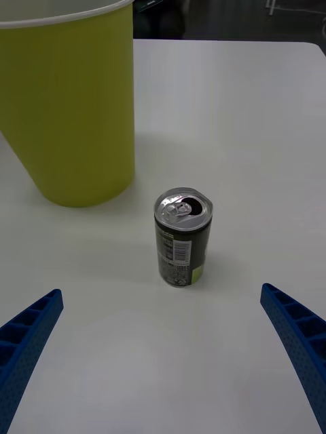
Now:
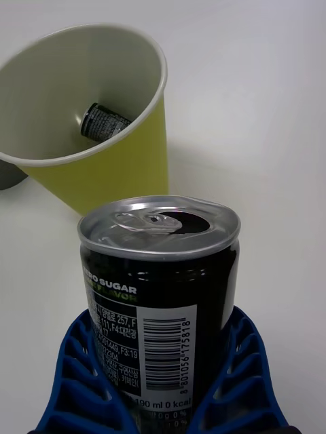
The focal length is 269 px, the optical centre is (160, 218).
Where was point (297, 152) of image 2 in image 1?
[243, 126]
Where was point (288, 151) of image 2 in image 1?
[236, 126]
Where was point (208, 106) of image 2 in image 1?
[156, 105]
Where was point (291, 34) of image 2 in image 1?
[210, 63]
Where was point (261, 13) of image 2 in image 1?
[183, 54]
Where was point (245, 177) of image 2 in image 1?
[205, 146]
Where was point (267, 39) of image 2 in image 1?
[193, 66]
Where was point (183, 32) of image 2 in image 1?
hidden
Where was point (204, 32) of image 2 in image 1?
[140, 65]
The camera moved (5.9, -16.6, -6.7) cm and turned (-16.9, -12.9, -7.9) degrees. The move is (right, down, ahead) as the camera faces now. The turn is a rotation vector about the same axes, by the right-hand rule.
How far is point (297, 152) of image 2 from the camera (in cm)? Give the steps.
Same point in image 1: (243, 126)
Lens distortion: small
Corrected for the turn = (243, 126) rotated by (16.9, 12.9, 7.9) degrees = (361, 27)
Shift in y = 27 − 152 = -125 px
Pixels from centre = 27 − 218 = -191 px
Depth = (focal length × move down − pixels from centre × move ahead) ÷ shift = (269 × (-16.6) − (-191) × (-6.7)) ÷ (-125) = (-4465.4 − 1279.7) ÷ (-125) = -5745.1 ÷ (-125) = 46.0 cm
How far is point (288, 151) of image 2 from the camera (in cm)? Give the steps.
Same point in image 1: (236, 126)
Lens distortion: small
Corrected for the turn = (236, 126) rotated by (16.9, 12.9, 7.9) degrees = (351, 27)
Shift in y = 27 − 151 = -124 px
Pixels from centre = 27 − 218 = -191 px
Depth = (focal length × move down − pixels from centre × move ahead) ÷ shift = (269 × (-16.6) − (-191) × (-6.7)) ÷ (-124) = (-4465.4 − 1279.7) ÷ (-124) = -5745.1 ÷ (-124) = 46.3 cm
